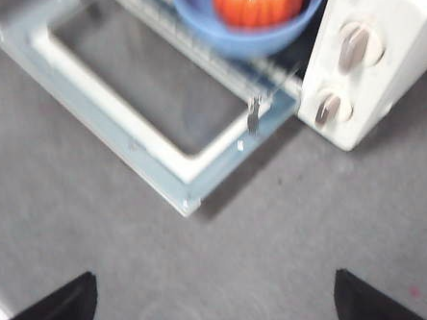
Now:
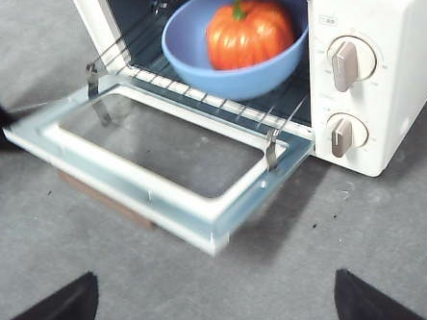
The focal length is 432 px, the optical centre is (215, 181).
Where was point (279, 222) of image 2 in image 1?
[248, 171]
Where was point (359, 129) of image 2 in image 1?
[345, 107]
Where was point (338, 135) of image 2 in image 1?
[324, 111]
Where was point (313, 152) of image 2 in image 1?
[296, 113]
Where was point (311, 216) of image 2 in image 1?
[279, 171]
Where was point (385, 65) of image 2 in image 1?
[389, 61]
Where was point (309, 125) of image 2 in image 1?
[299, 83]
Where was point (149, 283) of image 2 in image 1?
[116, 203]
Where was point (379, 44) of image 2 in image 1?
[391, 40]
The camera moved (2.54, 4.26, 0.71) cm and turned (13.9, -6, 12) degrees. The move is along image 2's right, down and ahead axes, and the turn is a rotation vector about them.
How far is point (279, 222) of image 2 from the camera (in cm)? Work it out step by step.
In image 1: (248, 171)
Lens distortion: small
Without the rotation = (248, 171) rotated by (-13.9, 6, -12) degrees = (304, 265)
Disparity in y = 265 − 222 = 43 px
Pixels from centre = 265 − 181 = 84 px
Depth = (focal length × move down − pixels from centre × move ahead) / disparity = (432 × 4.26 − 84 × 0.71) / 43 = (1840.32 − 59.64) / 43 = 1780.68 / 43 = 41.4 cm
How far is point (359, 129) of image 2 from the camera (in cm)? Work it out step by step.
In image 1: (345, 107)
Lens distortion: small
Without the rotation = (345, 107) rotated by (-13.9, 6, -12) degrees = (385, 181)
Disparity in y = 181 − 129 = 52 px
Pixels from centre = 181 − 181 = 0 px
Depth = (focal length × move down − pixels from centre × move ahead) / disparity = (432 × 4.26 − 0 × 0.71) / 52 = (1840.32 − 0) / 52 = 1840.32 / 52 = 35.4 cm
